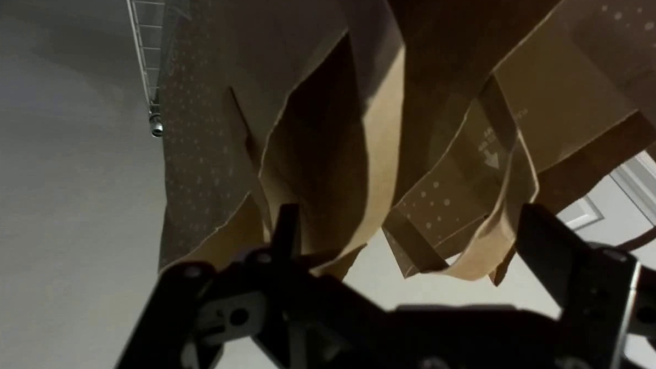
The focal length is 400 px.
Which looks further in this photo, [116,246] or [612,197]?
[612,197]

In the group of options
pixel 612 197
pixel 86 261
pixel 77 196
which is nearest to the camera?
pixel 86 261

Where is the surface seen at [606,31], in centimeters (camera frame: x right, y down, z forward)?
(18.7, -10.3, 26.5)

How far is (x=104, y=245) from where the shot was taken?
1.928 feet

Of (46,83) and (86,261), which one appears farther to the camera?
(46,83)

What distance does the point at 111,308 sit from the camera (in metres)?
0.535

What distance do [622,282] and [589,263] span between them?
0.015 meters

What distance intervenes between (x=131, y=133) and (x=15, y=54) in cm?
28.1

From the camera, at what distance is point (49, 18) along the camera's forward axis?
0.882 meters

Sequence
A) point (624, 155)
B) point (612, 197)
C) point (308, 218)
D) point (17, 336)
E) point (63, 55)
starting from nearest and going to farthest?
point (308, 218) → point (624, 155) → point (17, 336) → point (63, 55) → point (612, 197)

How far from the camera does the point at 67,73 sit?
79.0 cm

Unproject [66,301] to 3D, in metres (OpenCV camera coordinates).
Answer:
(-0.332, 0.149, 0.521)

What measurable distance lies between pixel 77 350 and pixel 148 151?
1.170 feet

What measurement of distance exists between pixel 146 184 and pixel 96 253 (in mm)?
147

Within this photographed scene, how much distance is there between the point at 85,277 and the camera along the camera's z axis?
1.799 ft

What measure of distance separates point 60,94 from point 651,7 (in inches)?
33.65

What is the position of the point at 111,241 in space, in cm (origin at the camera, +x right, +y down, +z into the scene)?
(-31.5, 8.3, 59.5)

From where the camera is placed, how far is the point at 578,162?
0.318 meters

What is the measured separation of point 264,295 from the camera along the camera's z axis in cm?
11.0

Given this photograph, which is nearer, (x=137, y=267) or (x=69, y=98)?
(x=137, y=267)

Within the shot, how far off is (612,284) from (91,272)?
0.610 m

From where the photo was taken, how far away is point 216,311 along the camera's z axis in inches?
4.39

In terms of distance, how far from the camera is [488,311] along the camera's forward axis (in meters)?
0.095
